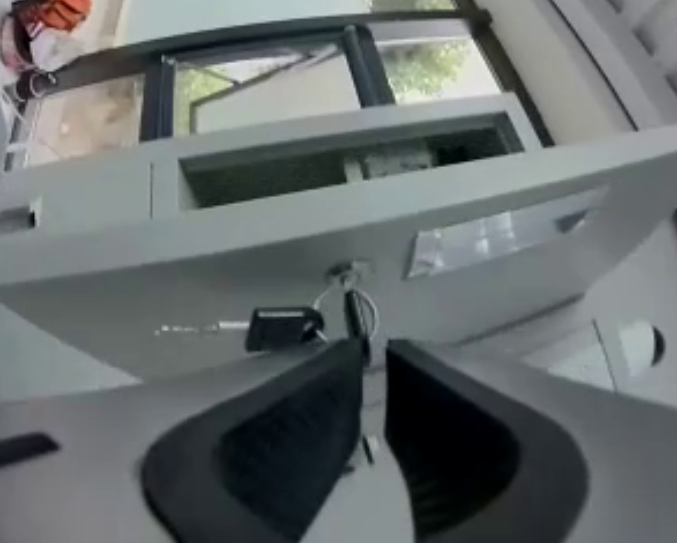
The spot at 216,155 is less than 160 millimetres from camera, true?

no

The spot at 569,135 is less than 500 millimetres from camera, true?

no

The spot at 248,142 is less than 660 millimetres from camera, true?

yes

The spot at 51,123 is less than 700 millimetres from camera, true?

no

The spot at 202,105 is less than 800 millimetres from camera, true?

no

